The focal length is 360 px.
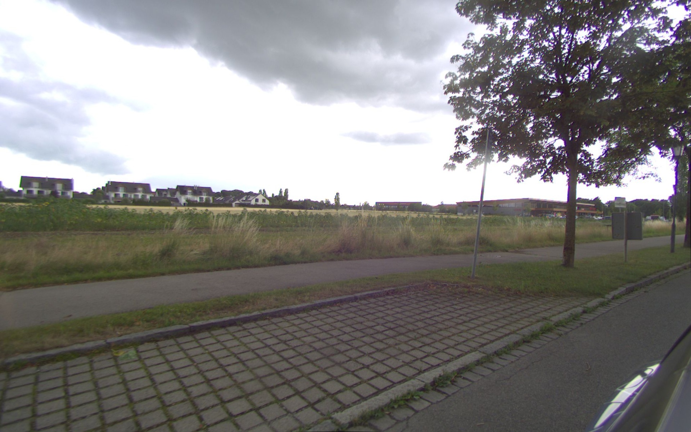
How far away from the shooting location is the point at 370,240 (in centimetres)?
1170

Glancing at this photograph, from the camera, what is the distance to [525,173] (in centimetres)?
1045

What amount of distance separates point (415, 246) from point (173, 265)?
8.03 m

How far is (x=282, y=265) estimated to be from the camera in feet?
26.7

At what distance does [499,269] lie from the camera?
805 centimetres

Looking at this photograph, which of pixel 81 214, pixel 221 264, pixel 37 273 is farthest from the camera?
pixel 81 214

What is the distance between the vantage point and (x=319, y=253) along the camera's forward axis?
9.75 m

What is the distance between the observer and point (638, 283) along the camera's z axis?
729 cm

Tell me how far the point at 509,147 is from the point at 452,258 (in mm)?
3434

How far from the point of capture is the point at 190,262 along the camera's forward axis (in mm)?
7769

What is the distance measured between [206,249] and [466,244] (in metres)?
9.58

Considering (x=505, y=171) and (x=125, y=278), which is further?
(x=505, y=171)

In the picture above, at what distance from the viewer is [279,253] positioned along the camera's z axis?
8860 mm

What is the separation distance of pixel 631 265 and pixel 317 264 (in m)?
7.96

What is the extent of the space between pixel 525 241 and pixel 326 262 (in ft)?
37.8

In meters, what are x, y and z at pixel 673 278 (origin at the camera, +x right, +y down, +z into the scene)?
(7.65, 1.49, 8.23)

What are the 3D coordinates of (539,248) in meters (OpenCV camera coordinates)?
(8.18, 1.47, 14.71)

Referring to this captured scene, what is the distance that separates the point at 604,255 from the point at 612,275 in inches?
219

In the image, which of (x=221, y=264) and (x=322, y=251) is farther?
(x=322, y=251)

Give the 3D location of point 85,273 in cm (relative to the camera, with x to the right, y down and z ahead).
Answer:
(-474, 110, 663)

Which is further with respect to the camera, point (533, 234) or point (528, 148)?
point (533, 234)

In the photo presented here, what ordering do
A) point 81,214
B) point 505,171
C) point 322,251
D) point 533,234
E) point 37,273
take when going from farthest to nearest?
1. point 81,214
2. point 533,234
3. point 505,171
4. point 322,251
5. point 37,273

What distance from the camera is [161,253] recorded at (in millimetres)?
8052
